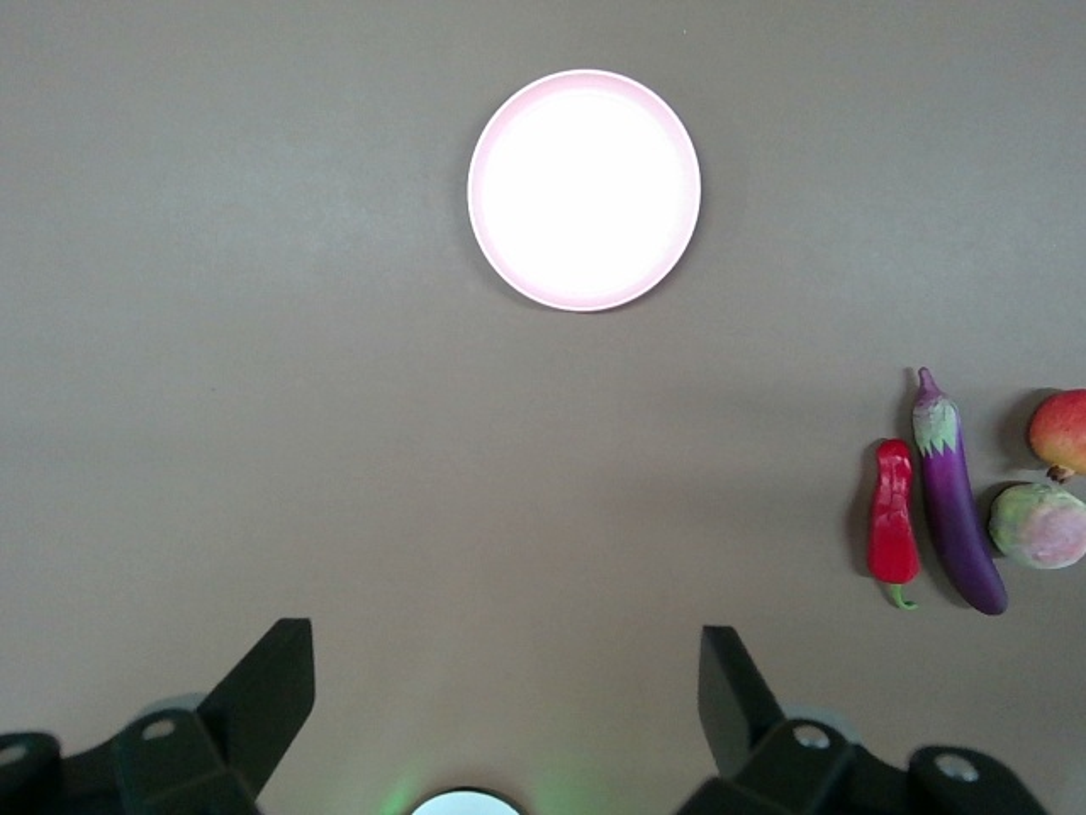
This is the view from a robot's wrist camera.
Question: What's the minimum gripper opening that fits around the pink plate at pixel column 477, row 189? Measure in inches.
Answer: Around 7.9 in.

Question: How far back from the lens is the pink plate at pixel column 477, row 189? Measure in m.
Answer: Around 0.566 m.

